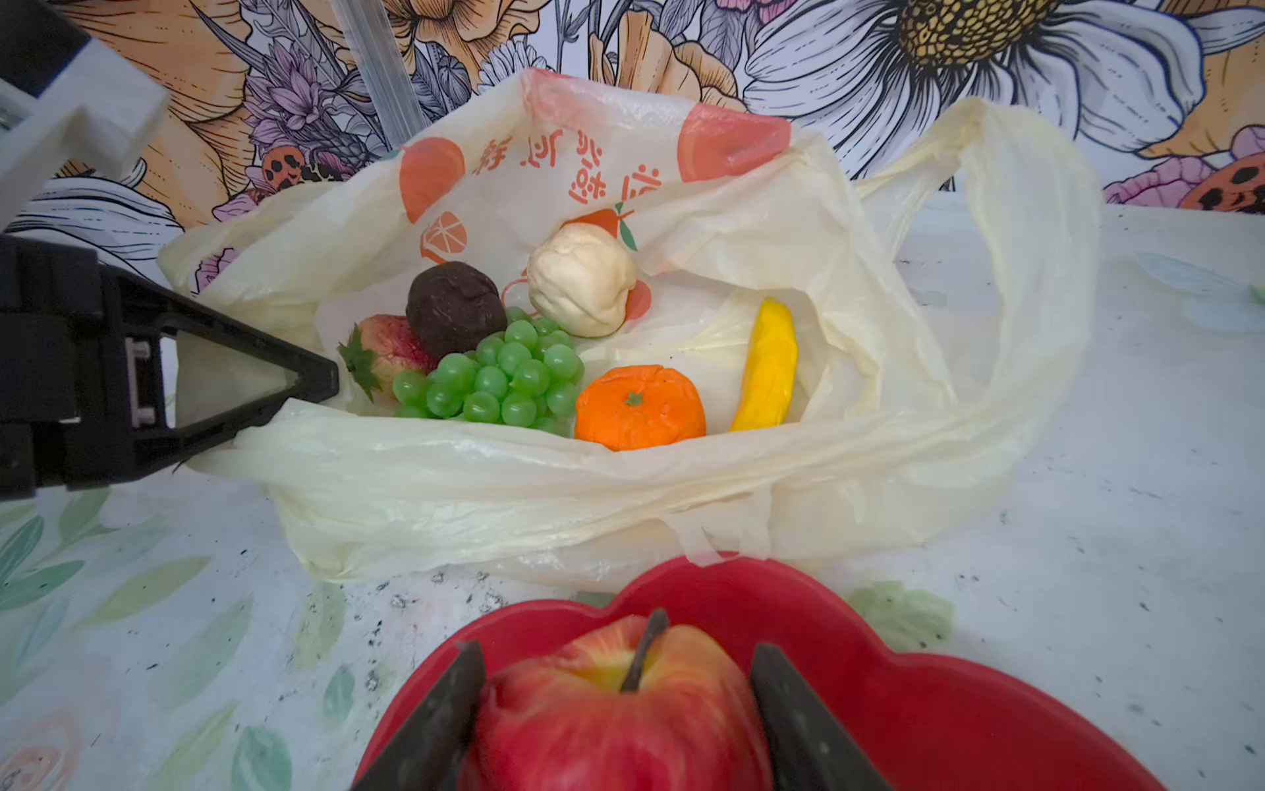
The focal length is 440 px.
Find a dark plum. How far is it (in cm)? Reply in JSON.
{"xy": [455, 308], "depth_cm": 26.1}
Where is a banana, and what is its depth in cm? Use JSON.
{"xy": [769, 366], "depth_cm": 23.4}
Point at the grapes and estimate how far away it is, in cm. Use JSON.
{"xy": [499, 378], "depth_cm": 23.5}
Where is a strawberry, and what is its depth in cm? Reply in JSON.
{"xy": [391, 349], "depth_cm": 26.9}
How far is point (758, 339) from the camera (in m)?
0.252
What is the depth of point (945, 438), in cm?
15.9
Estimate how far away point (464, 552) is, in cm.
16.1
